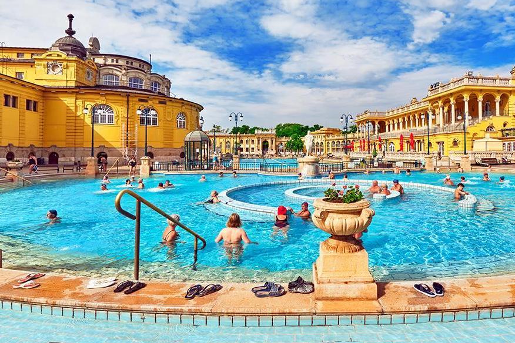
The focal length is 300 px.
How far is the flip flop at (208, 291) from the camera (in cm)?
427.0
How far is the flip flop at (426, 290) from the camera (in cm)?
418.4
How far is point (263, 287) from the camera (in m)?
4.36
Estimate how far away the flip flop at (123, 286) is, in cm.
436.3
